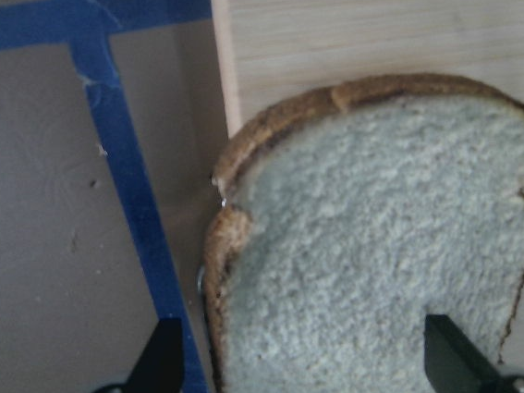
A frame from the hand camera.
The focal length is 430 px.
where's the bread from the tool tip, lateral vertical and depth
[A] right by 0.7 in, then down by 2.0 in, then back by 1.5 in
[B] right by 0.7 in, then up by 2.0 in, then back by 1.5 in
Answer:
B
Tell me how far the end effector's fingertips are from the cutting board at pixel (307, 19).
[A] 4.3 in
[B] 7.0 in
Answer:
A
